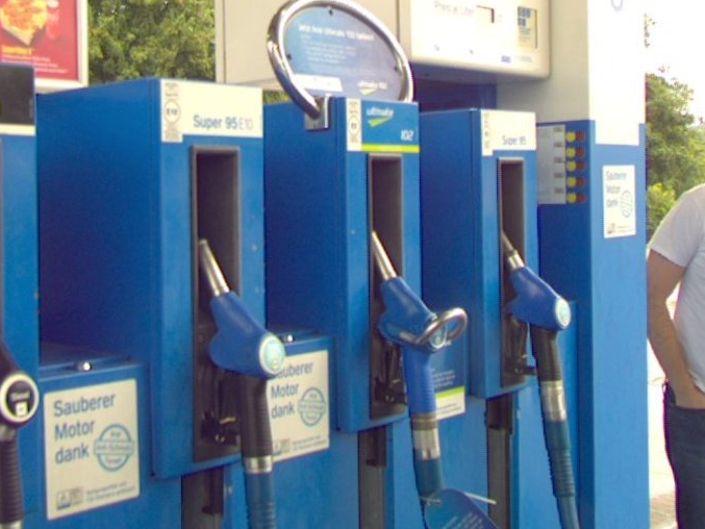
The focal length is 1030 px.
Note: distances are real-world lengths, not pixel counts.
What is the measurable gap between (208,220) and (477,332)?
10700 mm

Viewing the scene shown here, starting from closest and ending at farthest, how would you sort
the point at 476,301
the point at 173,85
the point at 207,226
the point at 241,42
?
the point at 173,85 → the point at 241,42 → the point at 207,226 → the point at 476,301

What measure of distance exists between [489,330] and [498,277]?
10045 mm

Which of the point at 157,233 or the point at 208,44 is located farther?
the point at 157,233

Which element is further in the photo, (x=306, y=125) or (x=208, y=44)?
(x=306, y=125)

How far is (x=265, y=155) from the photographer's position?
157cm

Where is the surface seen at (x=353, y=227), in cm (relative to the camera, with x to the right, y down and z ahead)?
(0, -8, 225)

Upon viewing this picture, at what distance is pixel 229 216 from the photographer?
1993 millimetres

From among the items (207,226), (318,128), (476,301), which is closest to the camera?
(318,128)

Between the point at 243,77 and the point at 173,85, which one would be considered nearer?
the point at 173,85

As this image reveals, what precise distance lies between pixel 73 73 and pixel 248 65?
279mm

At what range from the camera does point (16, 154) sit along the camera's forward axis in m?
1.20

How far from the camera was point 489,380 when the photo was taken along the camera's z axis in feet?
30.6

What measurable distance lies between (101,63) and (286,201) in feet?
1.27

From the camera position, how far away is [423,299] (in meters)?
16.6

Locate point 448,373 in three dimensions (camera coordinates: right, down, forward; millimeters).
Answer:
(822, 926, 9624)

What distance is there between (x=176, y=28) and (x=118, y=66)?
0.11 metres

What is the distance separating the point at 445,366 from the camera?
10.1 m

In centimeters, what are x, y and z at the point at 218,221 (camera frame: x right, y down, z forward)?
(-24, -7, 185)

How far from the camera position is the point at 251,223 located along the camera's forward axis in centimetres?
198

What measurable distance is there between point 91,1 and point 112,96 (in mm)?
184

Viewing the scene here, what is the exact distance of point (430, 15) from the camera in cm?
180

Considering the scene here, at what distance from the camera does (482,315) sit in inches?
568
